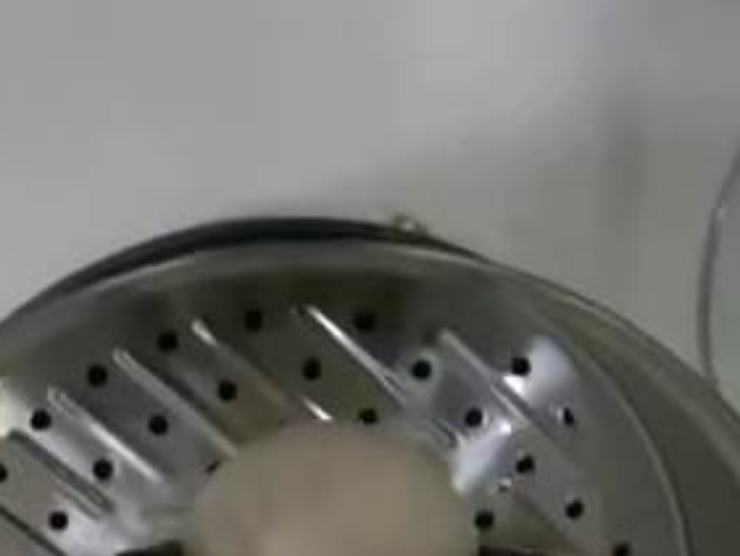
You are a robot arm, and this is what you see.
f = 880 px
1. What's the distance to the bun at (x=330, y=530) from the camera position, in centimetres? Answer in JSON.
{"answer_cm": 22.3}
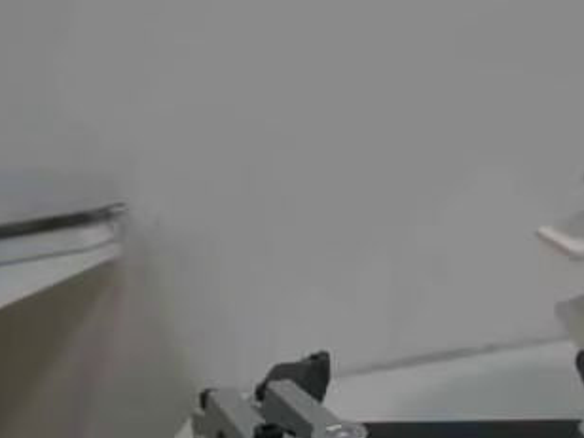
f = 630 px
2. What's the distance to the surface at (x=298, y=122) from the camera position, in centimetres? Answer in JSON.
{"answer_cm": 71.2}
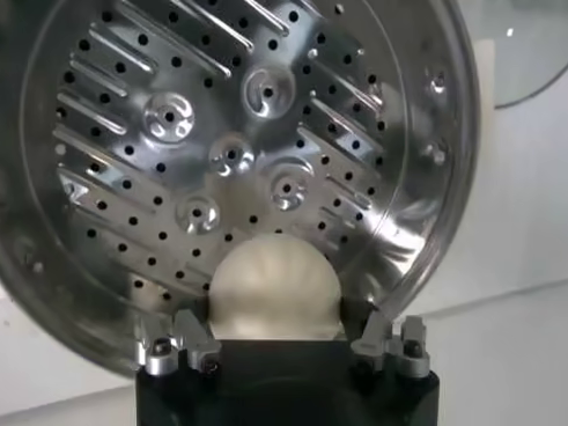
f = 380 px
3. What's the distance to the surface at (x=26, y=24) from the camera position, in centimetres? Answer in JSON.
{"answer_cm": 20.4}
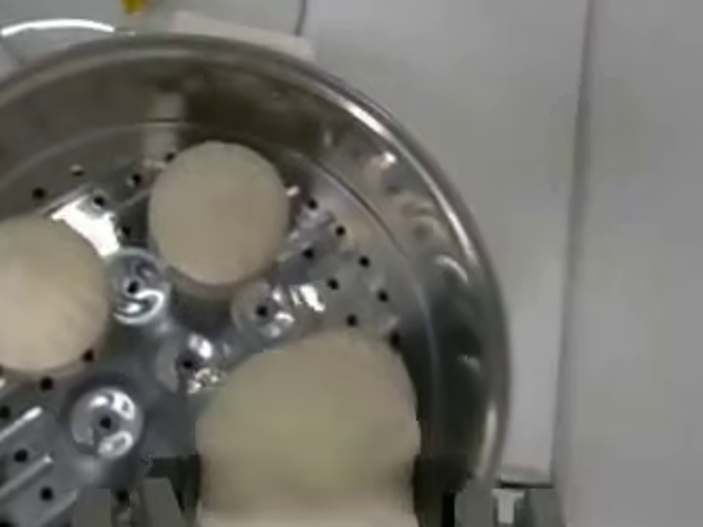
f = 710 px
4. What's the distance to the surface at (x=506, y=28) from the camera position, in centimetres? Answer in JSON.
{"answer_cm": 72.1}
